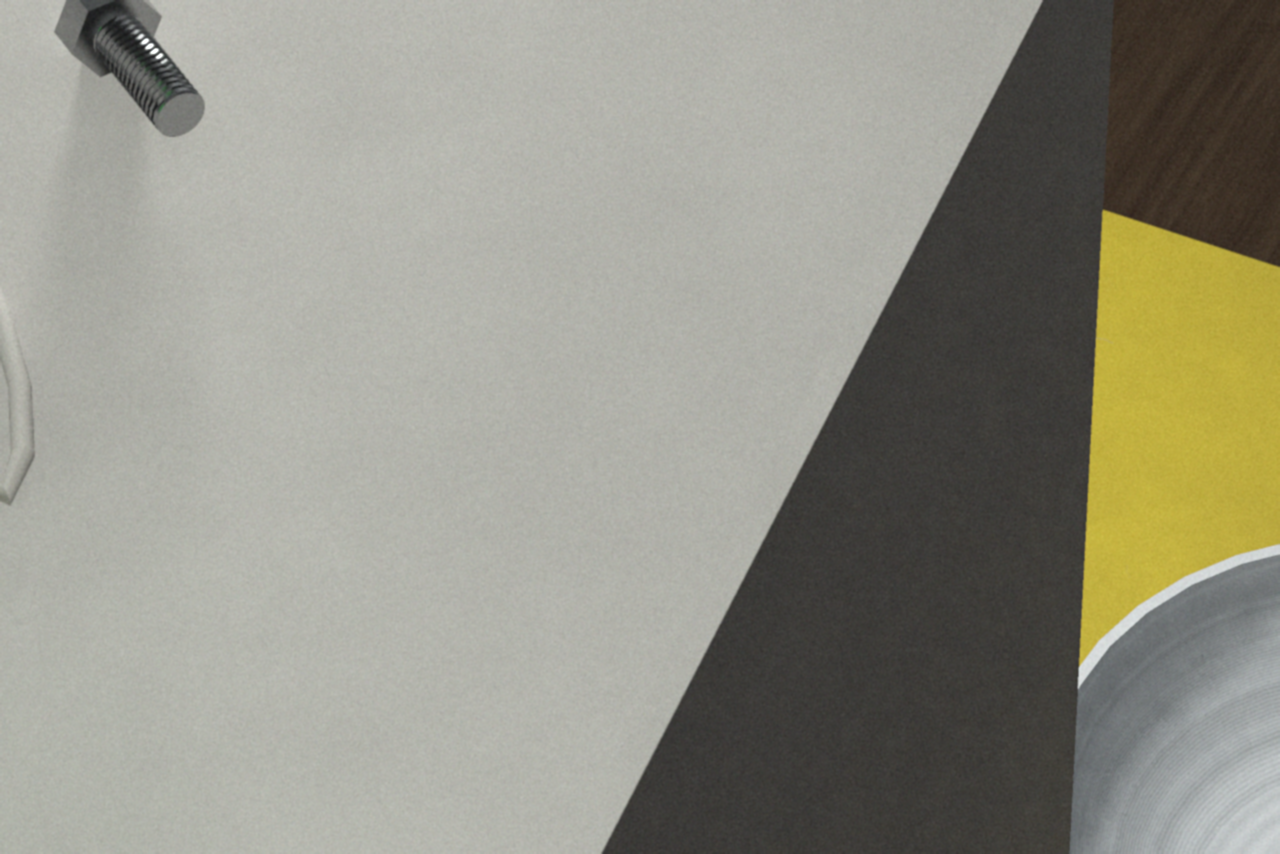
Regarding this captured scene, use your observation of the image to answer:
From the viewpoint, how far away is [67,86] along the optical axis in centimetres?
58.5

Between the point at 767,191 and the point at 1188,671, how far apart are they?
0.494 m

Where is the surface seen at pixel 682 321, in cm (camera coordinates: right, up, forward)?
(0.6, 1.4, 54.7)

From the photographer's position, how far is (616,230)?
0.560m

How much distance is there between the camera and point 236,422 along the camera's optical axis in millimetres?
538

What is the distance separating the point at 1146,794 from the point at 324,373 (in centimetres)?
51.7

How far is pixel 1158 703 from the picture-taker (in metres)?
1.028

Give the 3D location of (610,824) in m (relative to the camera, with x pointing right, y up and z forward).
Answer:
(-0.004, -0.047, 0.490)

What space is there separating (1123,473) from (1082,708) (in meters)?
0.129

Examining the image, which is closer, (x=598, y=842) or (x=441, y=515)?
(x=598, y=842)

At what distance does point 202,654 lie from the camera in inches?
20.11

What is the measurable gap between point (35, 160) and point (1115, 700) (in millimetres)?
500

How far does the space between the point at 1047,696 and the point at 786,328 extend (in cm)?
19.9

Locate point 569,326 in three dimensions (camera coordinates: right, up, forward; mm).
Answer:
(-9, 13, 547)

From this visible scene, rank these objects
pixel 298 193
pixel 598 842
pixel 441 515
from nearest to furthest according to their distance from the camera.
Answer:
pixel 598 842
pixel 441 515
pixel 298 193

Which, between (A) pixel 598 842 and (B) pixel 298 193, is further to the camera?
(B) pixel 298 193

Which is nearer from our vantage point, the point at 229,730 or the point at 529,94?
the point at 229,730

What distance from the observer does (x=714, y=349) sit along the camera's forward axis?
0.543m

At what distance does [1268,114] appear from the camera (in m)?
2.556

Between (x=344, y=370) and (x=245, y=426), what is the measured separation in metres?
0.016

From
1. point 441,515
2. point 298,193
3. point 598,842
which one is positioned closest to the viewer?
point 598,842

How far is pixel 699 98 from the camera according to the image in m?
0.577

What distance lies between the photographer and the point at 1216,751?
1.035m
